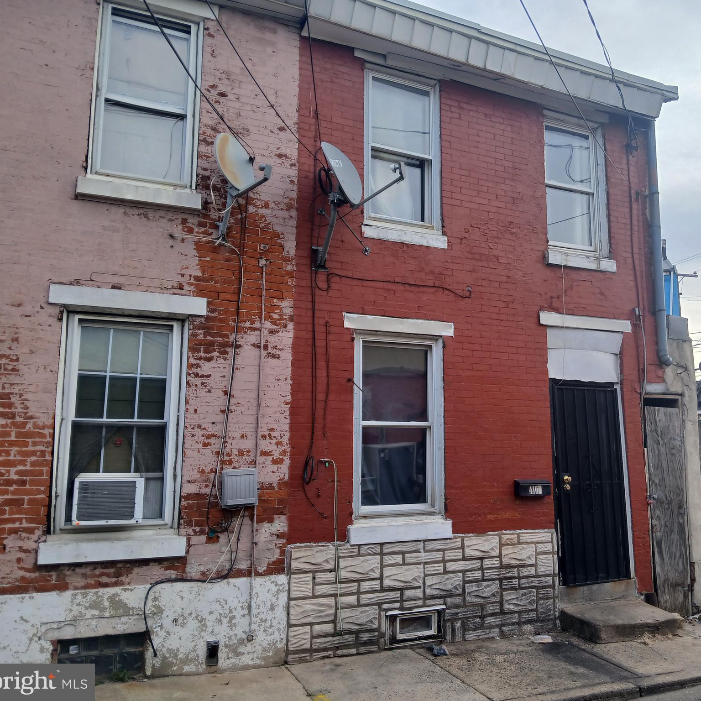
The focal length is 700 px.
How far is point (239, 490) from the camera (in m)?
5.62
